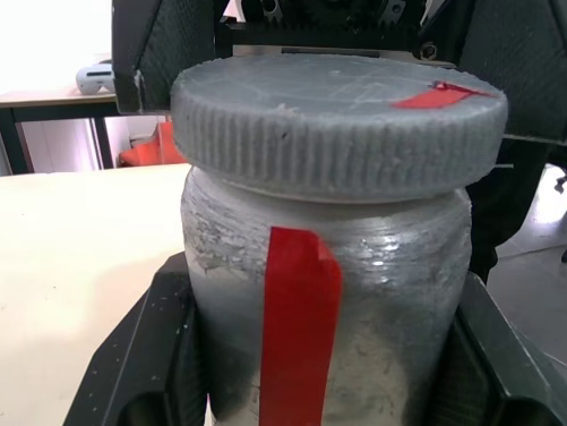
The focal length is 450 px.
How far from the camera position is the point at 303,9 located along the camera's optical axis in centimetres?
12.6

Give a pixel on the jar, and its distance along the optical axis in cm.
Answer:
(324,331), 6.1 cm

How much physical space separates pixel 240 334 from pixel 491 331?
3.8cm

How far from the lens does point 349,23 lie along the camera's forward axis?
0.12 metres

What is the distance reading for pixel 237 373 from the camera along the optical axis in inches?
2.71

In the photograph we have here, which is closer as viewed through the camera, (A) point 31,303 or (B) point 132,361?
(B) point 132,361

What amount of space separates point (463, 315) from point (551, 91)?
0.04 m

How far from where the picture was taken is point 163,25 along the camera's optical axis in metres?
0.07

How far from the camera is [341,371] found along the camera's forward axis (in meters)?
0.06

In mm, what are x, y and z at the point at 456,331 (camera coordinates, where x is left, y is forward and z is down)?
(-27, 68, 18)

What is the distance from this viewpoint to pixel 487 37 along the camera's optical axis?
0.314ft

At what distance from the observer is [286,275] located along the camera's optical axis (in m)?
0.06

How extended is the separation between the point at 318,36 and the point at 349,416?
0.10m

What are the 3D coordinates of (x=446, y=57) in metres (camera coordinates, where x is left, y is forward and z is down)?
(-0.042, 0.118, -0.040)

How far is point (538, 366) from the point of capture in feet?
0.20

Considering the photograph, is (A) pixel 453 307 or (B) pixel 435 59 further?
(B) pixel 435 59
